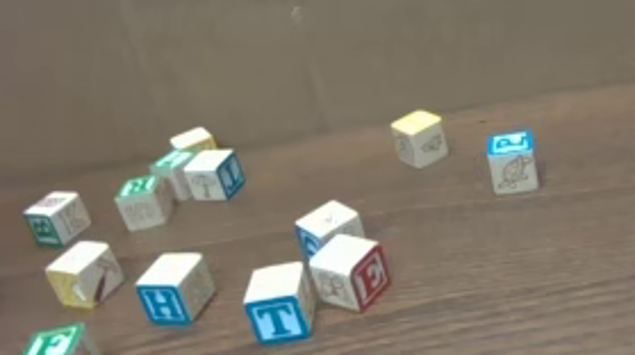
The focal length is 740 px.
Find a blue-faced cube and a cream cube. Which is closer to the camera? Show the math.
Blue-faced cube: at (278, 294), depth ~ 39.4 cm
Cream cube: at (85, 274), depth ~ 46.9 cm
Depths: 39.4 < 46.9
Closer: blue-faced cube
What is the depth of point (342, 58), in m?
0.63
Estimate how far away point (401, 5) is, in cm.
60.4
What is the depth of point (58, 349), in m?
0.39
